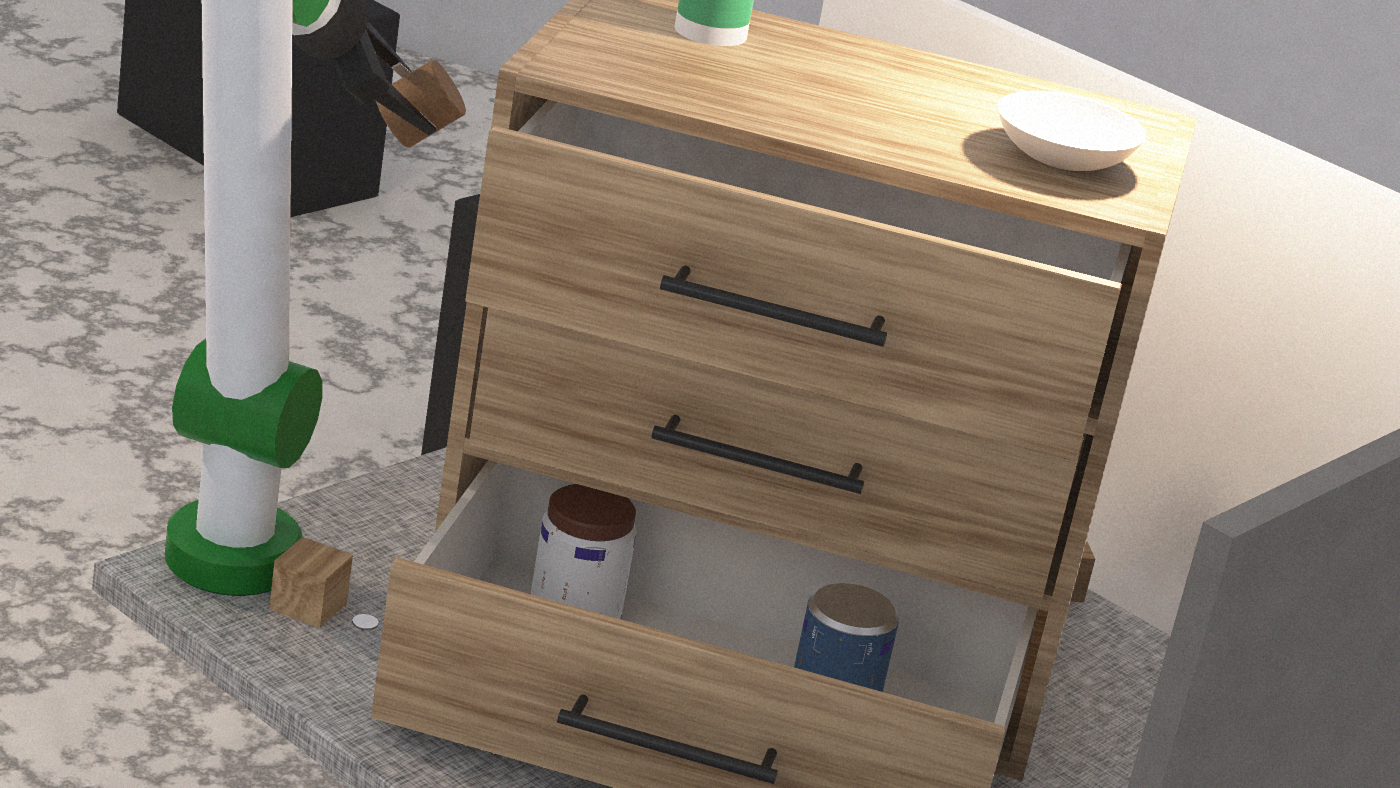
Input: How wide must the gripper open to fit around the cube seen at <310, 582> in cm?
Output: About 7 centimetres
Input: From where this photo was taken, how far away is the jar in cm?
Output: About 224 centimetres
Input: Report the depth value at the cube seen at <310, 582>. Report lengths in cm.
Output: About 226 centimetres
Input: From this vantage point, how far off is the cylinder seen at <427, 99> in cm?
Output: About 242 centimetres
